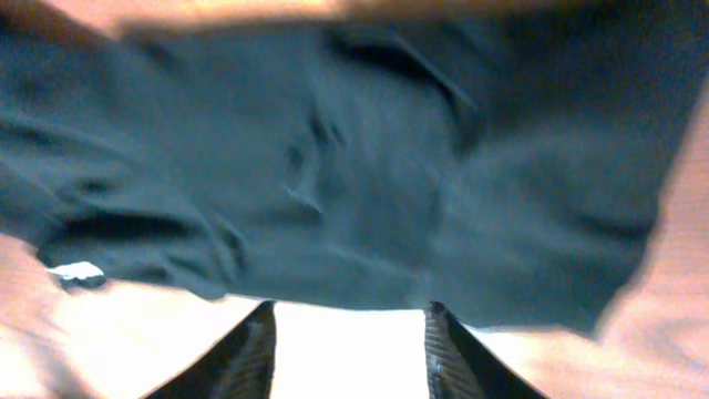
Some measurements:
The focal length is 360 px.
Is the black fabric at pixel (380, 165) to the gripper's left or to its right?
Right, that's it.

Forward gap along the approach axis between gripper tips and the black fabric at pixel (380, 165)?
Roughly 12.3cm ahead of the tips.

